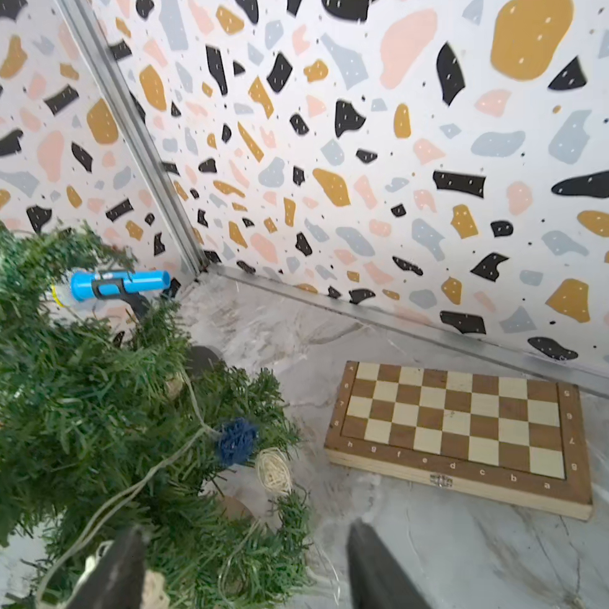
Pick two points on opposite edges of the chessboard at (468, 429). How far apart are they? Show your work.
Real size ≈ 12.5 cm
Edge pixels: (455, 490), (482, 374)
Size in the image = √((482 - 455)² + (490 - 374)²) = 119 px
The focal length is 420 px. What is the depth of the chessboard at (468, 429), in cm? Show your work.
Distance from the camera = focal length · real size / size in the image = 420 · 12.5 / 119 = 44.1 cm
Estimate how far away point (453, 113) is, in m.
0.405
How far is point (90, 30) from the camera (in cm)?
63.3
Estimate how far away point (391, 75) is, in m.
0.418
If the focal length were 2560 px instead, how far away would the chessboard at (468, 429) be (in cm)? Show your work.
Distance from the camera = focal length · real size / size in the image = 2560 · 12.5 / 119 = 268.9 cm
